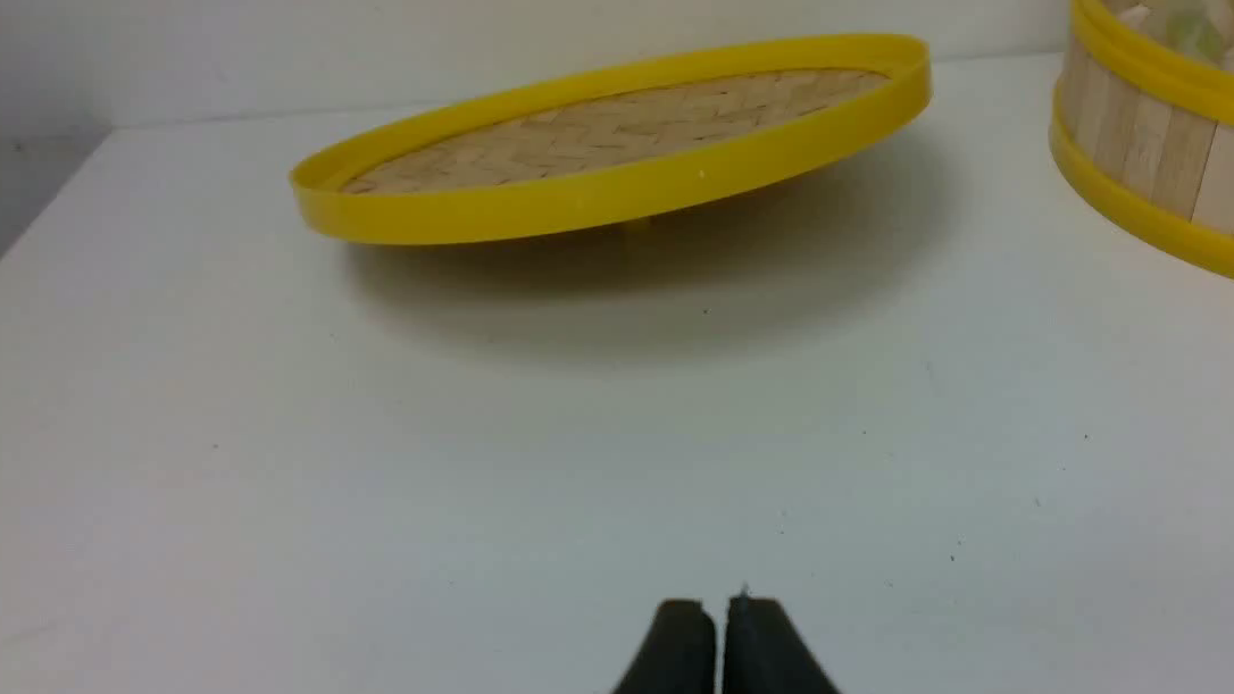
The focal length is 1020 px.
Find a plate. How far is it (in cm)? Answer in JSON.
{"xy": [644, 138], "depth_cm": 48.3}
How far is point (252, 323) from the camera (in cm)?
41.0
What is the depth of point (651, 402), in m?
0.358
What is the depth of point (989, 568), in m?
0.294
